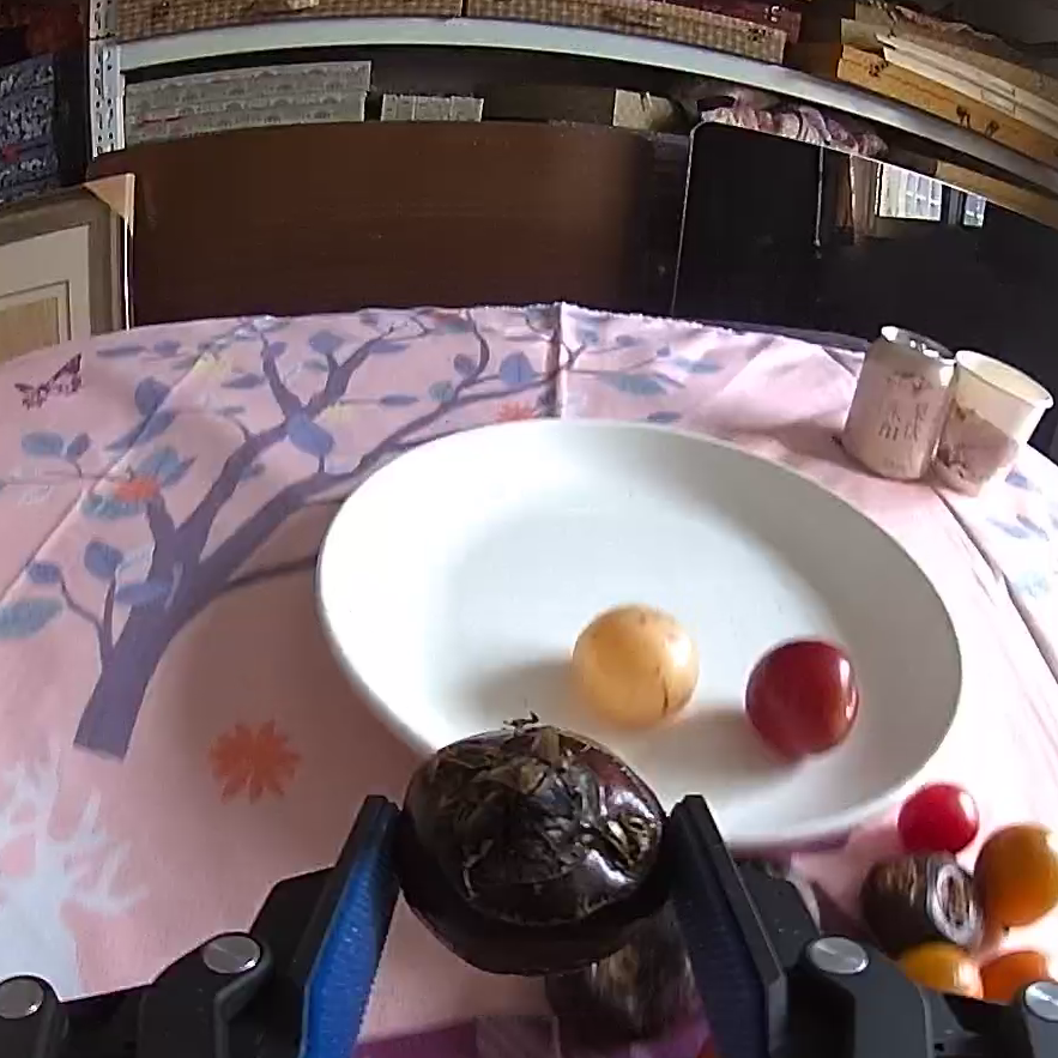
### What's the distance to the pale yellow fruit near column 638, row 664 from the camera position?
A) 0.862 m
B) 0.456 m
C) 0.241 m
C

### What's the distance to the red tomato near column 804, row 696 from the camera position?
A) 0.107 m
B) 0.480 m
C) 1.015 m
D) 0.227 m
D

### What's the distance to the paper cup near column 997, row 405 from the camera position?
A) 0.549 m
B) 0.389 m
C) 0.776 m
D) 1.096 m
B

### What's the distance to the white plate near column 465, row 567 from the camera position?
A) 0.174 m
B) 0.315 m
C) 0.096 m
B

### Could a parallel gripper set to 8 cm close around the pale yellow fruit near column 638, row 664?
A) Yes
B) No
A

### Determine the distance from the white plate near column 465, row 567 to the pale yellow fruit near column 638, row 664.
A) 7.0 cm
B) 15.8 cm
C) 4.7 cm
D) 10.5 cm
D

